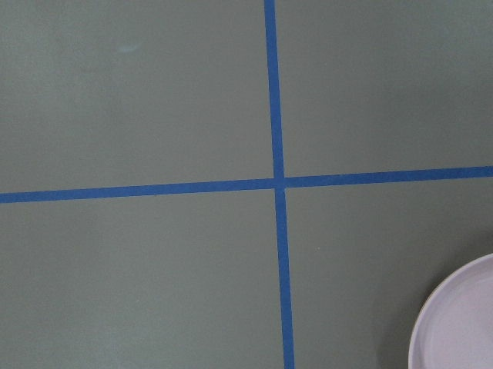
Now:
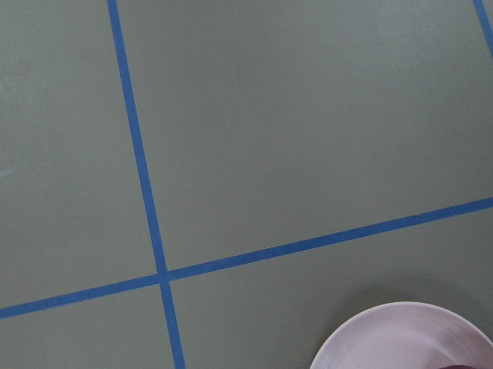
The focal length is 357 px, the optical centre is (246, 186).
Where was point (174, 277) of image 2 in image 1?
[290, 185]
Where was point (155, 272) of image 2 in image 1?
[272, 176]
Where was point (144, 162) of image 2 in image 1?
[276, 58]
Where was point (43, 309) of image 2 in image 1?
[155, 194]
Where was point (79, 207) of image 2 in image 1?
[202, 97]
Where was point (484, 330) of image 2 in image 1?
out of view
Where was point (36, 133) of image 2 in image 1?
[165, 11]
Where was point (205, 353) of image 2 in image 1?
[311, 265]
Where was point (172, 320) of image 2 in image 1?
[283, 228]
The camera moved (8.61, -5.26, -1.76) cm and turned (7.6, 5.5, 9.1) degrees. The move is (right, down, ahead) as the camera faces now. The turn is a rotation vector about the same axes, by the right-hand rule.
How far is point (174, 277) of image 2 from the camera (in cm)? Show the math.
Match in image 1: (290, 185)
Lens distortion: small
Without the rotation = (290, 185) rotated by (-7.6, -5.5, -9.1) degrees = (259, 228)
Parallax in x = 259 - 174 = 85 px
Pixels from centre = 259 - 246 = 13 px
Depth = (focal length * move right - pixels from centre * move ahead) / parallax = (357 * 8.61 - 13 * (-1.76)) / 85 = (3073.77 - (-22.88)) / 85 = 3096.65 / 85 = 36.4 cm
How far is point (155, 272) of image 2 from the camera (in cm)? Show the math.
Match in image 1: (272, 176)
Lens distortion: small
Without the rotation = (272, 176) rotated by (-7.6, -5.5, -9.1) degrees = (240, 222)
Parallax in x = 240 - 155 = 85 px
Pixels from centre = 240 - 246 = -6 px
Depth = (focal length * move right - pixels from centre * move ahead) / parallax = (357 * 8.61 - (-6) * (-1.76)) / 85 = (3073.77 - 10.56) / 85 = 3063.21 / 85 = 36.0 cm
